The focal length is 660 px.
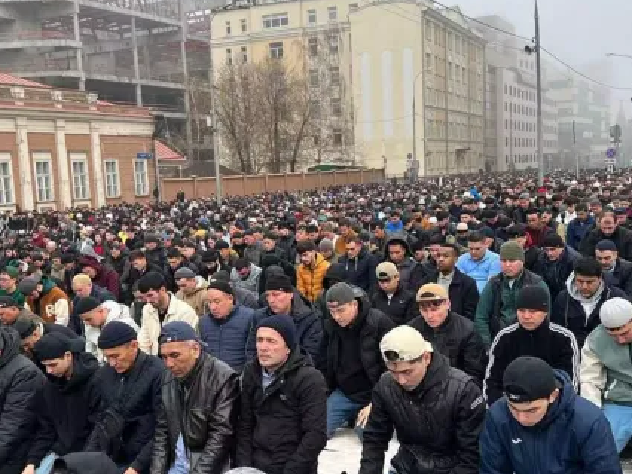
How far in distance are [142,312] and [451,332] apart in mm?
3797

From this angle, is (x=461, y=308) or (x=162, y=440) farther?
(x=461, y=308)

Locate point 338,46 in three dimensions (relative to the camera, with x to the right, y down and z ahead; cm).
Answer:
(234, -2004, 6924)

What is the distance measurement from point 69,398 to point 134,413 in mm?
488

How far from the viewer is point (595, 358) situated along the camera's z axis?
520 centimetres

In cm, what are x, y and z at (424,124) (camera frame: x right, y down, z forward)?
(1102, -1150, 6723)

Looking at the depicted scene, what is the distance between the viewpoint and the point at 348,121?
69.4 meters

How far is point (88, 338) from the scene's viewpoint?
693cm

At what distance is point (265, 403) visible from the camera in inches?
164

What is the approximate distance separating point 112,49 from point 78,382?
225 ft

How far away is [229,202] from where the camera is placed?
27.5m

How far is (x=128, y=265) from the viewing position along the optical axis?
10637 millimetres

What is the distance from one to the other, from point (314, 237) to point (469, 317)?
16.9ft

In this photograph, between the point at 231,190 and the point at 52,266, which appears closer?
the point at 52,266

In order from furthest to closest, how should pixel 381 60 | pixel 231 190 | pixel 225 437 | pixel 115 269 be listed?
pixel 381 60 > pixel 231 190 > pixel 115 269 > pixel 225 437

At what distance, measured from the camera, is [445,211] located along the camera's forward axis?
1463cm

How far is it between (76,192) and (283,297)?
1306 inches

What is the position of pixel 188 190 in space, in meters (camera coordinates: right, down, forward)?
(-7.91, -2.86, 40.71)

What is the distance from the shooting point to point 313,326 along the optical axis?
6224 millimetres

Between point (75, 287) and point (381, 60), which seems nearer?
point (75, 287)

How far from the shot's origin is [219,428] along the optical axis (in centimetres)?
413

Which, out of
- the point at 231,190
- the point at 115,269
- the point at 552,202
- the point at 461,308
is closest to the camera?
the point at 461,308

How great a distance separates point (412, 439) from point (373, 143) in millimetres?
65301
